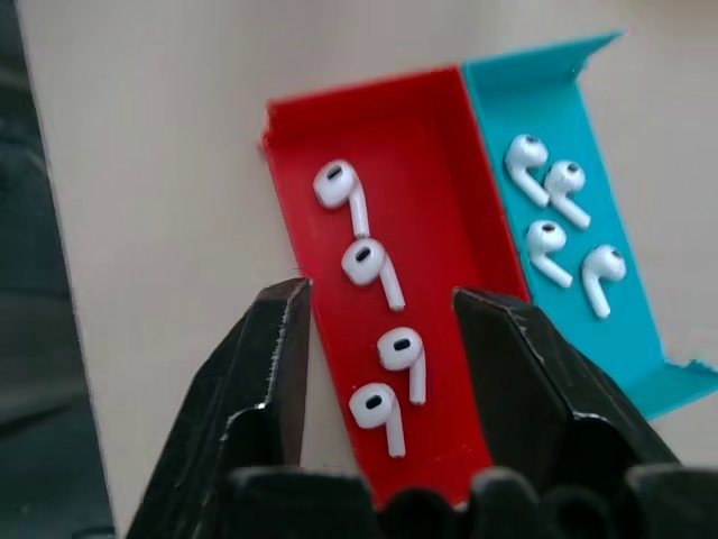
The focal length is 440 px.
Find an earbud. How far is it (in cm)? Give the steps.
Location: (373, 403)
Edges: (365, 385), (397, 456)
Size in the image = √((397 − 365)² + (456 − 385)²) = 78 px
Actual size ≈ 3.0 cm
Depth = focal length × actual size ÷ size in the image = 440 × 3.0 ÷ 78 = 16.9 cm
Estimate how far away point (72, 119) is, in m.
0.167
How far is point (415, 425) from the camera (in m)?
0.179
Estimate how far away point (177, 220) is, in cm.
17.2
